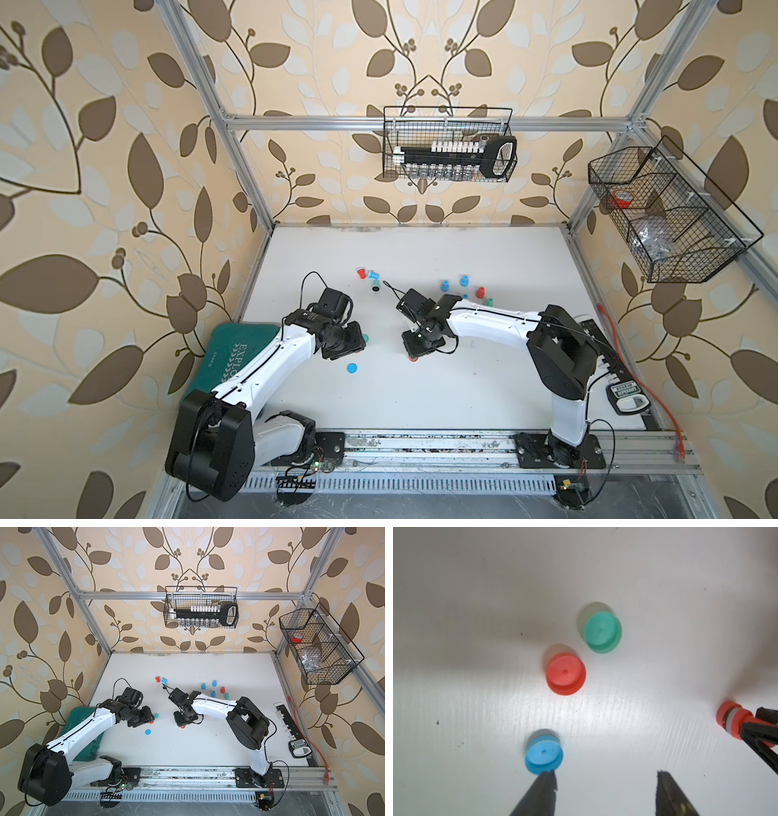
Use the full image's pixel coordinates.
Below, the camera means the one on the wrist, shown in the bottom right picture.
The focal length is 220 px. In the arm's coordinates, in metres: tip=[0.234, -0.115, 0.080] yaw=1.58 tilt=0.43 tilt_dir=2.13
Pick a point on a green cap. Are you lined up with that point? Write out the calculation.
Green cap: pixel (602, 631)
Where the gripper would land: (569, 709)
Offset right in the picture ~ 0.024 m
Offset up in the picture ~ 0.052 m
Picture right, in the arm's axes = (cos(yaw), sin(yaw)) = (cos(1.58), sin(1.58)) = (-0.009, 1.000)
Picture up, in the arm's axes = (-sin(yaw), cos(yaw)) = (-1.000, -0.009)
Move = offset right * picture right + offset up * picture up = 0.024 * (-0.009, 1.000) + 0.052 * (-1.000, -0.009) = (-0.052, 0.024) m
New position = tip + move = (0.234, -0.115) + (-0.052, 0.024) = (0.182, -0.091) m
Distance to move = sqrt((-0.052)**2 + 0.024**2) = 0.057 m
Lined up (within 0.02 m)? 0.057 >= 0.02, so no
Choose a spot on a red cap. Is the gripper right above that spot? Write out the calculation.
Red cap: pixel (565, 673)
Where the gripper would land: (569, 709)
Offset right in the picture ~ -0.003 m
Offset up in the picture ~ 0.026 m
Picture right, in the arm's axes = (cos(yaw), sin(yaw)) = (cos(1.58), sin(1.58)) = (-0.009, 1.000)
Picture up, in the arm's axes = (-sin(yaw), cos(yaw)) = (-1.000, -0.009)
Move = offset right * picture right + offset up * picture up = -0.003 * (-0.009, 1.000) + 0.026 * (-1.000, -0.009) = (-0.026, -0.003) m
New position = tip + move = (0.234, -0.115) + (-0.026, -0.003) = (0.208, -0.118) m
Distance to move = sqrt((-0.026)**2 + (-0.003)**2) = 0.026 m
Lined up (within 0.02 m)? 0.026 >= 0.02, so no
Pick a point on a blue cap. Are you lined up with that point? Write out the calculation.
Blue cap: pixel (543, 755)
Where the gripper would land: (569, 709)
Offset right in the picture ~ -0.020 m
Offset up in the picture ~ -0.030 m
Picture right, in the arm's axes = (cos(yaw), sin(yaw)) = (cos(1.58), sin(1.58)) = (-0.009, 1.000)
Picture up, in the arm's axes = (-sin(yaw), cos(yaw)) = (-1.000, -0.009)
Move = offset right * picture right + offset up * picture up = -0.020 * (-0.009, 1.000) + (-0.030) * (-1.000, -0.009) = (0.030, -0.020) m
New position = tip + move = (0.234, -0.115) + (0.030, -0.020) = (0.264, -0.135) m
Distance to move = sqrt(0.030**2 + (-0.020)**2) = 0.036 m
Lined up (within 0.02 m)? 0.036 >= 0.02, so no
